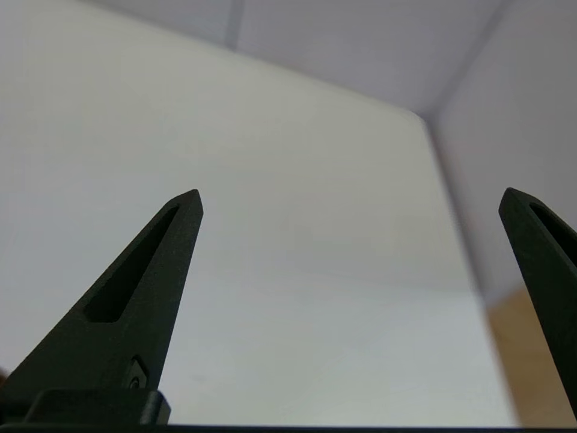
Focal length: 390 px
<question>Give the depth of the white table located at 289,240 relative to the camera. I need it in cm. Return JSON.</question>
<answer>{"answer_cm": 40.1}</answer>
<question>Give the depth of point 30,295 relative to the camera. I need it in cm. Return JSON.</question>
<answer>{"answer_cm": 29.2}</answer>
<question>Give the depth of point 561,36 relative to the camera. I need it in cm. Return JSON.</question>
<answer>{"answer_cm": 47.2}</answer>
